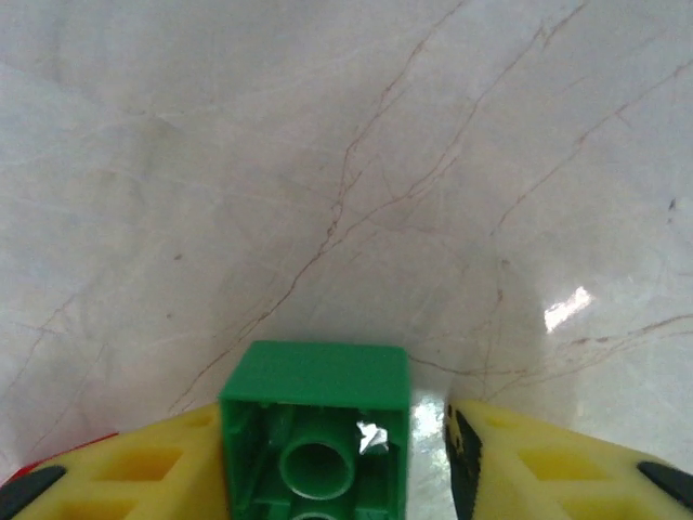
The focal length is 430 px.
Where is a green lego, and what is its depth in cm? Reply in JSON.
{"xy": [297, 400], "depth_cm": 7.2}
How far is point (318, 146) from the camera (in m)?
0.080
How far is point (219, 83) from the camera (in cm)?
7.9
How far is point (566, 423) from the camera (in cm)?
9.1
